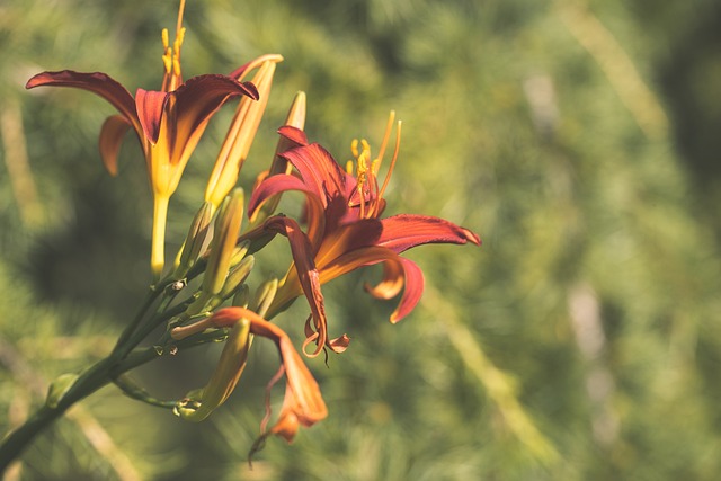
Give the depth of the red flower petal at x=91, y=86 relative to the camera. 621 mm
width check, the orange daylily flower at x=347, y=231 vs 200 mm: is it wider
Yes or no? no
